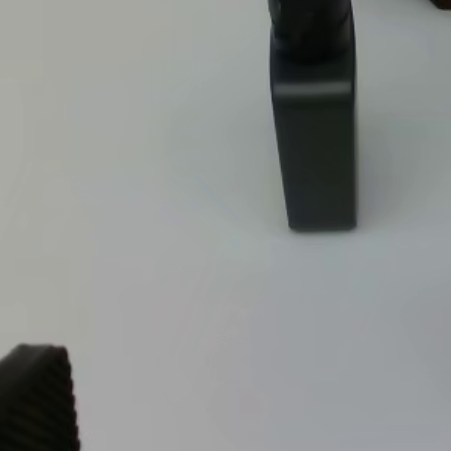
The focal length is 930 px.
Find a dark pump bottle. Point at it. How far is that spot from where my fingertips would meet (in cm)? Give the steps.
Where the fingertips would meet: pixel (371, 367), depth ~ 12.4 cm
Dark pump bottle: pixel (312, 42), depth ~ 34.9 cm
Ahead = object depth - fingertip depth = 34.9 - 12.4 = 22.5 cm
Right of the fingertips ~ -1.6 cm
Down from the fingertips ~ -6.7 cm
Distance = sqrt(ahead**2 + right**2 + down**2) = sqrt(22.5**2 + (-1.6)**2 + (-6.7)**2) = 23.5 cm
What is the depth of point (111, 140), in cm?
47.7
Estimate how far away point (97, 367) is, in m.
0.396
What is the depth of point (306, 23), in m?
0.344
